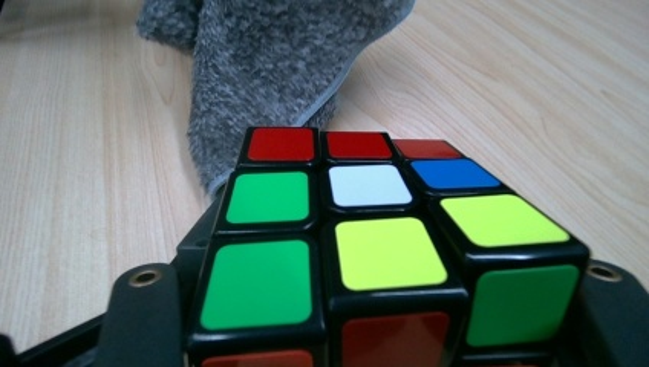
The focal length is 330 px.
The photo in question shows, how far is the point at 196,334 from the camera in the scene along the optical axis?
0.169ft

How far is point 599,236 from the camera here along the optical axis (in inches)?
6.66

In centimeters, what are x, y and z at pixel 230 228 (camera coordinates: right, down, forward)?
(-1.9, 0.9, 6.8)

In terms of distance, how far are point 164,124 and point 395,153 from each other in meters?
0.177

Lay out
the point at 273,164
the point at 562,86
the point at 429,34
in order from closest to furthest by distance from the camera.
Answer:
the point at 273,164
the point at 562,86
the point at 429,34

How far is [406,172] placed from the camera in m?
0.086

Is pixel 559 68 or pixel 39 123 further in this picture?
pixel 559 68

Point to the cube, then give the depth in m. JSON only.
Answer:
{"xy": [383, 245], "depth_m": 0.064}

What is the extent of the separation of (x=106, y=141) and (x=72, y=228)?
0.205 ft

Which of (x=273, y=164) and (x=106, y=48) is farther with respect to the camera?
(x=106, y=48)

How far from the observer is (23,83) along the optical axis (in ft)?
0.788

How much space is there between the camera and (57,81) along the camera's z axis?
0.242 m

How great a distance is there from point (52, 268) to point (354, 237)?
165 millimetres

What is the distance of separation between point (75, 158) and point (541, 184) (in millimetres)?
274

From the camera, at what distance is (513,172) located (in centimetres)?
19.4

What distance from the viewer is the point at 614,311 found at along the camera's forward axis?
0.195 ft

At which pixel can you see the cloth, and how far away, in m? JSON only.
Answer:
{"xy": [260, 69], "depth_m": 0.194}

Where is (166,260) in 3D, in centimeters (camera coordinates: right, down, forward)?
(-7.6, 3.7, 16.0)

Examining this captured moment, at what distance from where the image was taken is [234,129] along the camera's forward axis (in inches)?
7.27
